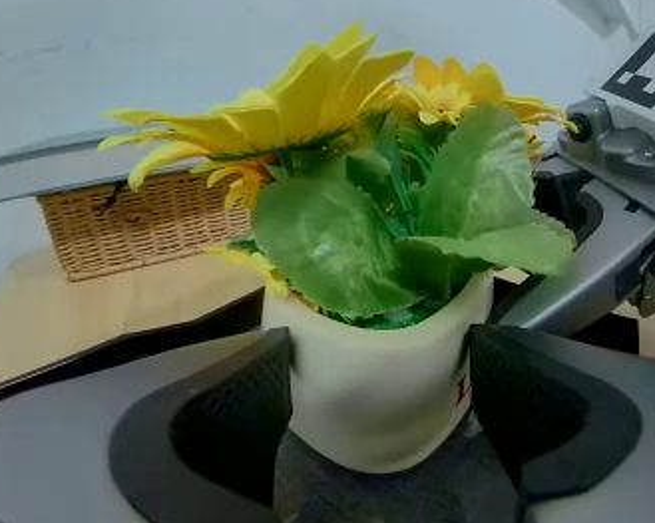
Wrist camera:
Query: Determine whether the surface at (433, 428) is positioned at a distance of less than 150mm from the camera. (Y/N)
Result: Y
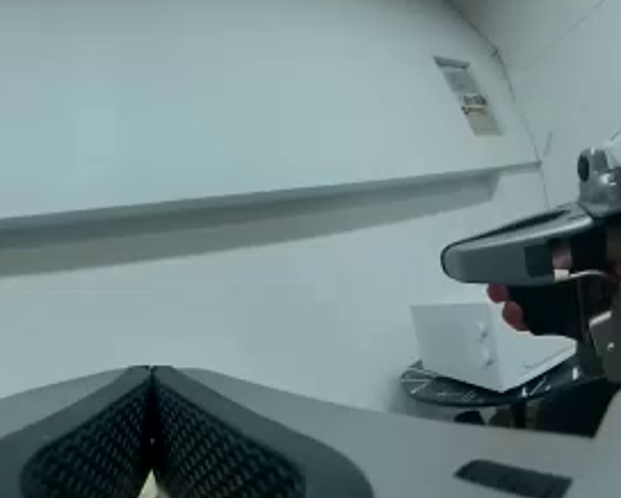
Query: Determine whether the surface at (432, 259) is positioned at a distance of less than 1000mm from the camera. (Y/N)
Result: N
